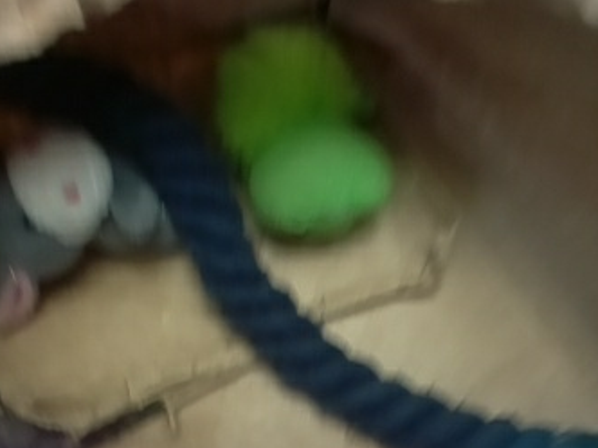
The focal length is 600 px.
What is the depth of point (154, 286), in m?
0.18
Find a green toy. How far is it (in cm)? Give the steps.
Location: (290, 99)
Edges: (236, 161), (366, 100)
Apparent span = √((366 - 236)² + (161 - 100)²) = 144 px
Physical span ≈ 4.1 cm
Distance from the camera = focal length × physical span / apparent span = 600 × 4.1 / 144 = 17.1 cm
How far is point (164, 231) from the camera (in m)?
0.16
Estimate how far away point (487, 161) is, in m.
0.18
